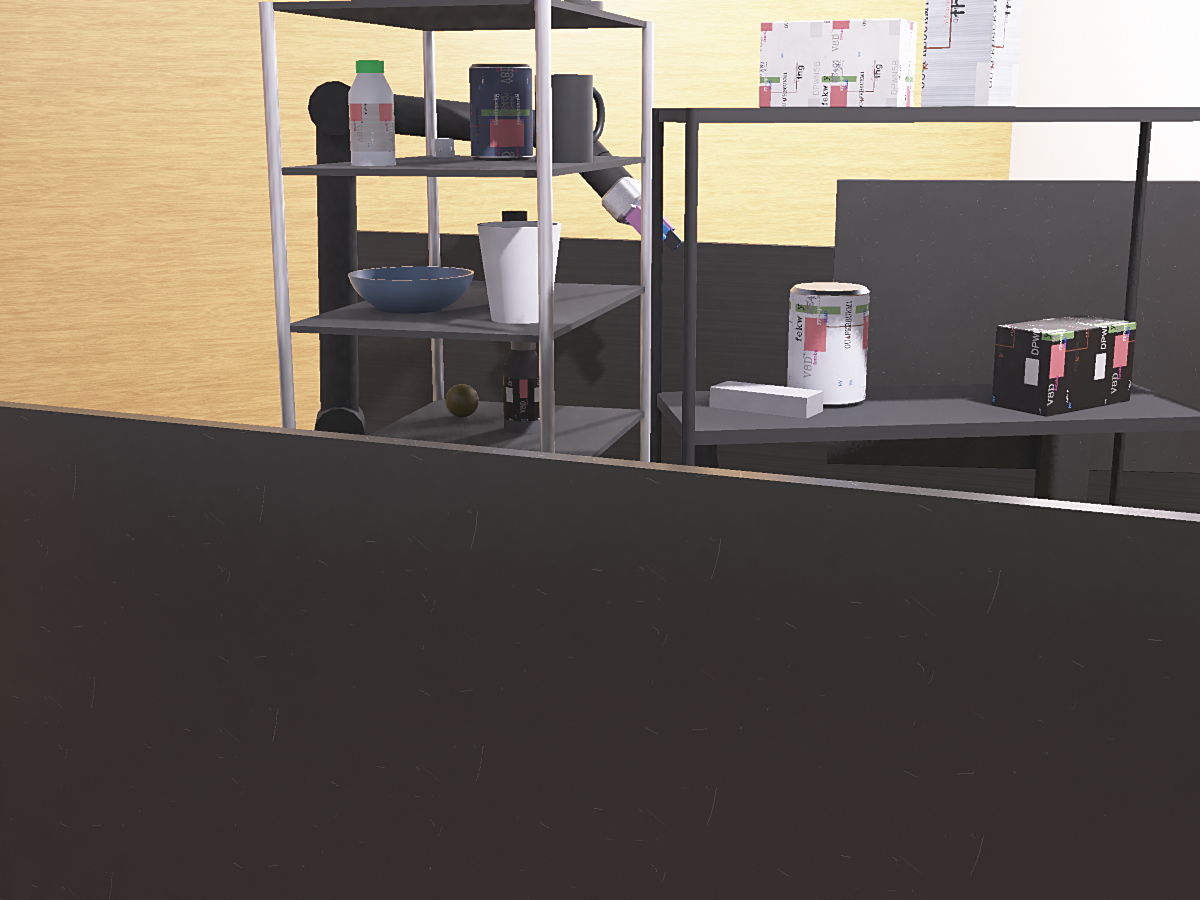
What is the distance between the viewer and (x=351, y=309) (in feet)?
5.396

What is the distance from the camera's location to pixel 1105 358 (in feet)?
4.384

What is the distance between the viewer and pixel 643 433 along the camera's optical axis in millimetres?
1897

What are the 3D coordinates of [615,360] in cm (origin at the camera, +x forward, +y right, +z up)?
(236.5, 2.6, 14.8)

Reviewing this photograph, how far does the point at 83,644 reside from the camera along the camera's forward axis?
4.548 ft

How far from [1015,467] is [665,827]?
0.729m

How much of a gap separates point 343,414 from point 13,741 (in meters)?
0.681

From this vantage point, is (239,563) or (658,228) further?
(658,228)

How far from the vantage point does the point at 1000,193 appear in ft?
5.317

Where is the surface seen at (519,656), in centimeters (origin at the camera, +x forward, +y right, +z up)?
(120.1, -6.7, -17.3)

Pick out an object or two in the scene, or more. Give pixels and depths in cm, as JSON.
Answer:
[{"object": "block", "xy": [766, 399], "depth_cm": 131.4}, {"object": "bottle", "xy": [521, 389], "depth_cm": 174.8}]

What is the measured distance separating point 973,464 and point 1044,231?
281mm

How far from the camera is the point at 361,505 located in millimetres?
1229

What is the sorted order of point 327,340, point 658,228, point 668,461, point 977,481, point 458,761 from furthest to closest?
point 668,461
point 977,481
point 327,340
point 658,228
point 458,761

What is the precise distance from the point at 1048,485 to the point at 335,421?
94.9 cm

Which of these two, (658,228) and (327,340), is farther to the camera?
(327,340)

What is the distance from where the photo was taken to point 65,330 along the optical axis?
3889 mm

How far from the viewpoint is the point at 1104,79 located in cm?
469.6
